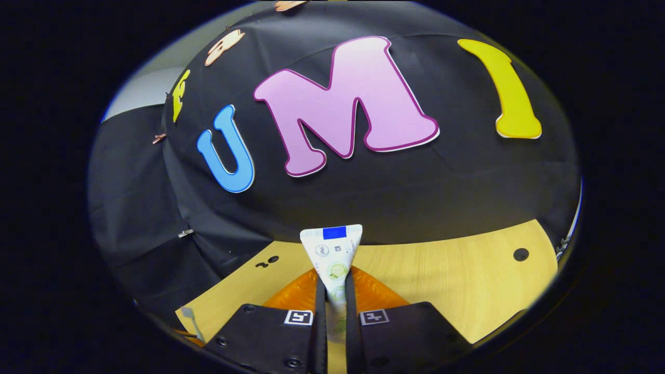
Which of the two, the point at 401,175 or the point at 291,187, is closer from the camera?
the point at 401,175

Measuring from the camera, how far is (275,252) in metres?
0.668

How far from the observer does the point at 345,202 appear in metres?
0.419

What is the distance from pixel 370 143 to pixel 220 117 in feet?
1.586

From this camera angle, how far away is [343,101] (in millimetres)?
289

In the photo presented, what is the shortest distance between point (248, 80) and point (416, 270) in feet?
2.340

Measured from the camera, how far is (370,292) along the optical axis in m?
0.090

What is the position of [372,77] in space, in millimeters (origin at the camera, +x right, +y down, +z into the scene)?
(75, -249, 241)

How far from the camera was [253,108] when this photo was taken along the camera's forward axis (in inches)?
14.22

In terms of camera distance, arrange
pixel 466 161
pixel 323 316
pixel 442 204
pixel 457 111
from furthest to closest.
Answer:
pixel 442 204 → pixel 466 161 → pixel 457 111 → pixel 323 316

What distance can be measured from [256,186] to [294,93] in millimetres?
344

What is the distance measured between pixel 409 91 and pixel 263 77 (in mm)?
350

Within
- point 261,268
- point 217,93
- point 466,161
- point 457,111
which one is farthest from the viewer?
point 261,268

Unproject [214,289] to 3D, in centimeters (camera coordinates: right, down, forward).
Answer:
(-49.7, 46.0, 43.8)

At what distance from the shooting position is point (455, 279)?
0.769 feet

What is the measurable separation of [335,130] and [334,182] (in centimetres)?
13.7

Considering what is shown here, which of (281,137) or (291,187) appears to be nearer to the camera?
(281,137)

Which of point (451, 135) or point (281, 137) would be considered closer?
point (451, 135)

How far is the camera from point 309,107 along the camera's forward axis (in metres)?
0.318

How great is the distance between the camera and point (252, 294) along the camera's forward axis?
1.305 feet

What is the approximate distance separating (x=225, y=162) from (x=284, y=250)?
47.1 cm

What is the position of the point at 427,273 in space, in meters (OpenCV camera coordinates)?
(0.215, 0.213, 0.295)

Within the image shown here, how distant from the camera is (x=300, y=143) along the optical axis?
0.370 metres
